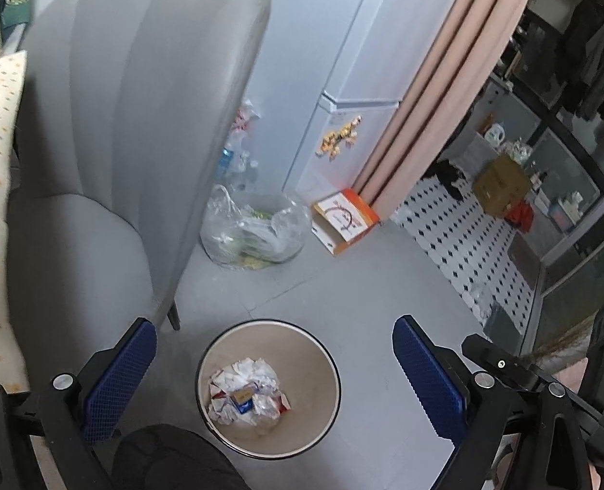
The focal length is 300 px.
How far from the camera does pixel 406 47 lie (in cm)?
74.8

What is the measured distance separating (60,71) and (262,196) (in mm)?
703

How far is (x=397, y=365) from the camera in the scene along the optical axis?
3.333ft

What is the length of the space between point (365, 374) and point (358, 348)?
0.102 m

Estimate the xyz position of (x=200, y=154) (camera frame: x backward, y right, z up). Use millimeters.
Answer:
(-277, -102, 92)

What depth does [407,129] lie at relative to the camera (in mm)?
1063

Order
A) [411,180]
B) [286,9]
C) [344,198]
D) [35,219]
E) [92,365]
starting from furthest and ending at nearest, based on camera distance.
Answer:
1. [344,198]
2. [411,180]
3. [286,9]
4. [35,219]
5. [92,365]

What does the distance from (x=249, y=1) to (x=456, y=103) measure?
920 millimetres

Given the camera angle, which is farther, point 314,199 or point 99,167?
point 314,199

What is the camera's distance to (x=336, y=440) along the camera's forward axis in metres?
0.783

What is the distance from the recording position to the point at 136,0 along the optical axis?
27.7cm

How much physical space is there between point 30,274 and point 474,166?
2.969 metres

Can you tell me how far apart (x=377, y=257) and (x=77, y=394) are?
1.310 m

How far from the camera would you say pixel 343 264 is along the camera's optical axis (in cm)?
120.6

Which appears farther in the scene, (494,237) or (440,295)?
(494,237)

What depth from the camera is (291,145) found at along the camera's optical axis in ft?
3.073

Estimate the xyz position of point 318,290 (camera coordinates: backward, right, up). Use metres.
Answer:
(-1.089, 0.063, -0.168)

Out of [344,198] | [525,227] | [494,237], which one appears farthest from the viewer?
[525,227]

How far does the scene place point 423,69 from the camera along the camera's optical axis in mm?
900

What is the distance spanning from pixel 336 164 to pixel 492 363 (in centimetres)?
97.7

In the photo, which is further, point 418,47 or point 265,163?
point 265,163

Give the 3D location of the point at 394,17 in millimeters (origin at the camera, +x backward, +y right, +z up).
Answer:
(-595, 266, 602)

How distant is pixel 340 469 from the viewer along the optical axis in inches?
28.61
